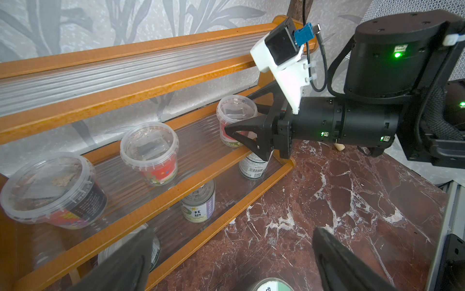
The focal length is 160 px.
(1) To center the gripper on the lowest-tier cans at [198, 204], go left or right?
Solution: left
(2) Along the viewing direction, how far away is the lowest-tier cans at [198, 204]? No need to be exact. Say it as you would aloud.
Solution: two hundred ninety millimetres
